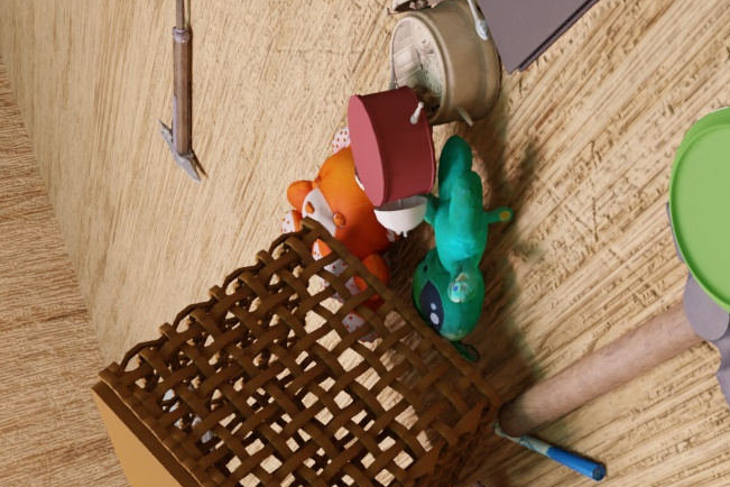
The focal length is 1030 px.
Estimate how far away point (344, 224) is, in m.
0.897
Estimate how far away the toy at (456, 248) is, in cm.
79.7
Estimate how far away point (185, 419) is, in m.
1.789
